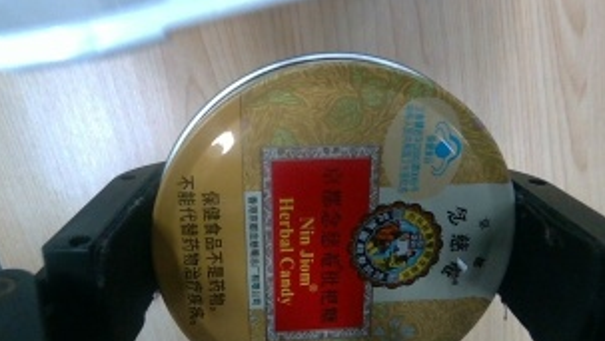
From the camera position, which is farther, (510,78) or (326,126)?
(510,78)

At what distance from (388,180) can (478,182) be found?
17mm

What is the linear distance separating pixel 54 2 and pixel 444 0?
201mm

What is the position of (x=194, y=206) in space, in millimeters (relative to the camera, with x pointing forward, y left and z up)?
(77, 19, -6)

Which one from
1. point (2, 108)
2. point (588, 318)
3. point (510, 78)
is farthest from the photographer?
point (510, 78)

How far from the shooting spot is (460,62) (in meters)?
0.249

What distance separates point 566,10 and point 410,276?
240 millimetres

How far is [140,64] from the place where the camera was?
21.9 cm

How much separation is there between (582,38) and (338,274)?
254 millimetres

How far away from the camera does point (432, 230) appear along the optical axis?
8.2 cm

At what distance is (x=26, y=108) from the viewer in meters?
0.214

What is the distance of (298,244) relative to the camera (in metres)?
0.079

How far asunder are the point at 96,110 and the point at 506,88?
229 mm

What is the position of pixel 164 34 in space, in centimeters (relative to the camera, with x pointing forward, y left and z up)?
(21.8, 7.0, 6.9)

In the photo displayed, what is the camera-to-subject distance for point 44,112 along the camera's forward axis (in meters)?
0.216

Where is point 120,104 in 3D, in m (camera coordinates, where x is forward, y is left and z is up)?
(0.223, 0.095, 0.035)

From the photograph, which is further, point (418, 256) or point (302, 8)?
point (302, 8)

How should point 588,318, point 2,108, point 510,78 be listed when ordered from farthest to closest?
point 510,78, point 2,108, point 588,318

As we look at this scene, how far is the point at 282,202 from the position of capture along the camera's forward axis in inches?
3.03

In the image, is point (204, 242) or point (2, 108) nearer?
point (204, 242)

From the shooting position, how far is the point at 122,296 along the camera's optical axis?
0.237 ft

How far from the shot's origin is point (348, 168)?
0.250 feet
